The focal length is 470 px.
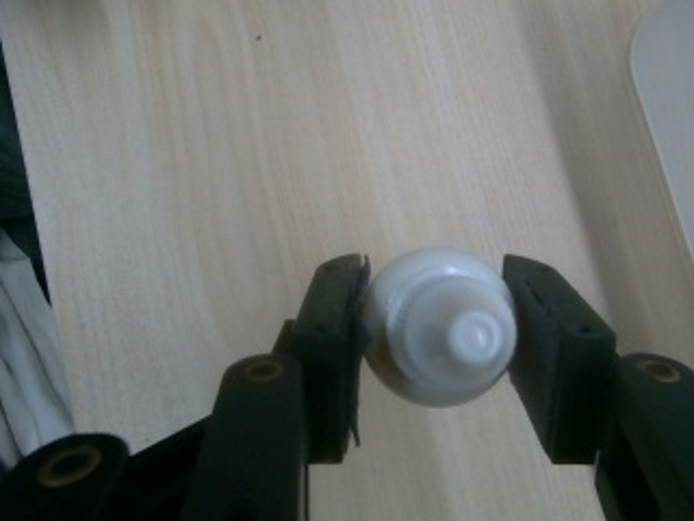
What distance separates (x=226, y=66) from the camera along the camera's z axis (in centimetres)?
16.6

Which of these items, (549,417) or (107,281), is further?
(107,281)

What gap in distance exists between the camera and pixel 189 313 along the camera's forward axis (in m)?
0.159

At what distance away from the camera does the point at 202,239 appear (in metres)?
0.161

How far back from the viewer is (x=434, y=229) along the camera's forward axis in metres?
0.158

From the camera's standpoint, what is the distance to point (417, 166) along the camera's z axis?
160 millimetres

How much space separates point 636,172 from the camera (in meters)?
0.157

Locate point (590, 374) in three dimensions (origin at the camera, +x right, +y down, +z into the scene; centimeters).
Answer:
(3.8, 1.8, 7.0)

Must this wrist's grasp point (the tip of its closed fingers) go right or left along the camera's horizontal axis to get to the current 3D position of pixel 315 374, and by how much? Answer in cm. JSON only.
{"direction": "left", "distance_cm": 2.3}

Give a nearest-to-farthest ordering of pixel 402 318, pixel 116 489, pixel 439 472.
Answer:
pixel 116 489
pixel 402 318
pixel 439 472

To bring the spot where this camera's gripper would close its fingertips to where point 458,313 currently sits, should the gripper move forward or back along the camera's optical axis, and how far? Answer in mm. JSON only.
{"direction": "back", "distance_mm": 36}

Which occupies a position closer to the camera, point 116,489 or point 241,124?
point 116,489

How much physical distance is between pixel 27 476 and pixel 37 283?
0.224 m

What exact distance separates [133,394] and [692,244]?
0.641 feet

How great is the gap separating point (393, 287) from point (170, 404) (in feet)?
0.347

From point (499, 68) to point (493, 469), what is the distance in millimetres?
137

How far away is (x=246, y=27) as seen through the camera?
0.166m

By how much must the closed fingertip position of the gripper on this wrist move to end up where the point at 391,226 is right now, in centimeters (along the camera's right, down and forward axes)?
(-0.3, -1.8, 4.8)

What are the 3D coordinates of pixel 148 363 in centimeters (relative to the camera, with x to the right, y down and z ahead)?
(-6.3, 3.3, 15.7)

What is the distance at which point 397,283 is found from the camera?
0.083m

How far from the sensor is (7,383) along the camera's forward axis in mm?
235

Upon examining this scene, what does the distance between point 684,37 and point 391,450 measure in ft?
0.588

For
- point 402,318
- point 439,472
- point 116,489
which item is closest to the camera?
point 116,489

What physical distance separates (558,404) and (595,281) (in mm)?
99

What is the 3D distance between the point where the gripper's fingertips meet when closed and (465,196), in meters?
0.060

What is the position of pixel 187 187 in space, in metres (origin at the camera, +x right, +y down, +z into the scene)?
(-0.053, -0.024, 0.162)
